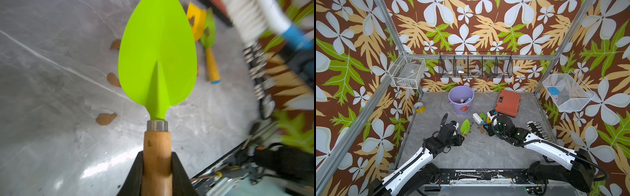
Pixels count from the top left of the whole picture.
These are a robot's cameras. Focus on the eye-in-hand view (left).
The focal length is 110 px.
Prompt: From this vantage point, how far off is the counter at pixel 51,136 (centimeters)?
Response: 15.8 centimeters

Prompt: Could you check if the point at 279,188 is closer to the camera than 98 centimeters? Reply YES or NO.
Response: YES

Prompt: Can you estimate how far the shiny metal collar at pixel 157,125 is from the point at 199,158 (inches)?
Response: 10.6 inches

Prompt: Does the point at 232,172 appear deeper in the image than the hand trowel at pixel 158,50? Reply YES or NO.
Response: YES

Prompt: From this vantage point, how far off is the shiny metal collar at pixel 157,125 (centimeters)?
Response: 8.4 centimeters

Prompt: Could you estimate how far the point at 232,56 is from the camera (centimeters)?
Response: 40.8 centimeters

